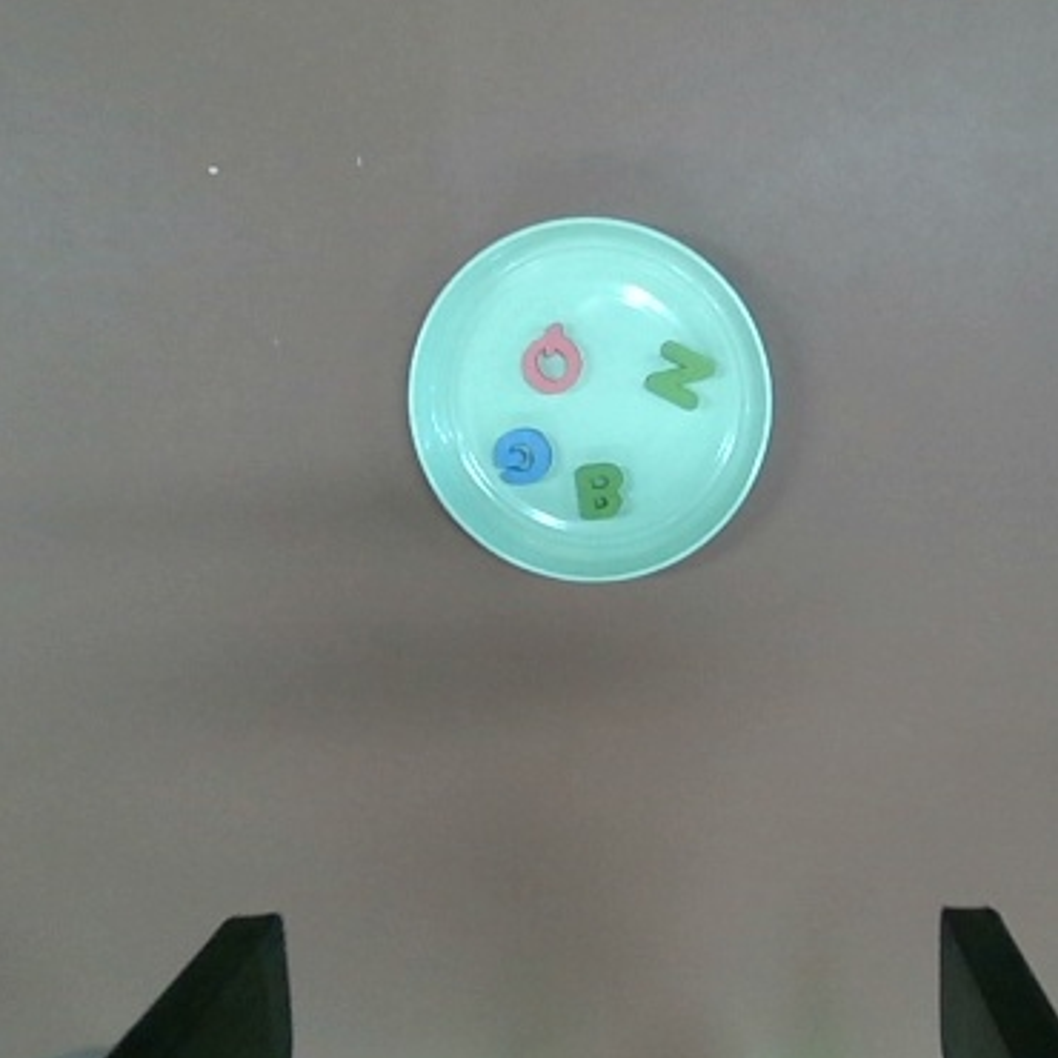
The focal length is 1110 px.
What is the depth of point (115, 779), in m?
0.684
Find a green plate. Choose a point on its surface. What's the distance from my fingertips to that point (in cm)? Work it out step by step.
Where the fingertips would meet: at (614, 930), depth ≈ 16.4 cm
Green plate: at (624, 295), depth ≈ 61.3 cm
Forward = object depth - fingertip depth = 61.3 - 16.4 = 44.9 cm
Right of the fingertips ≈ -2.4 cm
Down from the fingertips ≈ -18.8 cm
Distance = √(forward² + right² + down²) = √(44.9² + (-2.4)² + (-18.8)²) = 48.7 cm
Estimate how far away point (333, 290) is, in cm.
62.0
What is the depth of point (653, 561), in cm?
62.6
